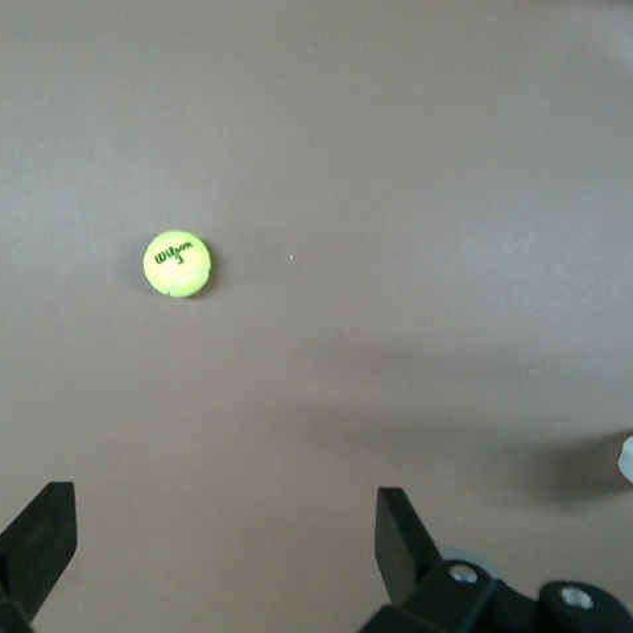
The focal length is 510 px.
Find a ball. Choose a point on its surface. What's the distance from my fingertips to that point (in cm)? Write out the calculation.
Where the fingertips would meet: pixel (226, 515), depth ~ 16.4 cm
Ball: pixel (177, 260), depth ~ 51.1 cm
Ahead = object depth - fingertip depth = 51.1 - 16.4 = 34.7 cm
Right of the fingertips ~ -7.1 cm
Down from the fingertips ~ -12.4 cm
Total distance = sqrt(ahead**2 + right**2 + down**2) = sqrt(34.7**2 + (-7.1)**2 + (-12.4)**2) = 37.5 cm
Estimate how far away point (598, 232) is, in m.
0.58
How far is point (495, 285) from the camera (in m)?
0.58
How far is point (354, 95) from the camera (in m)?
0.56
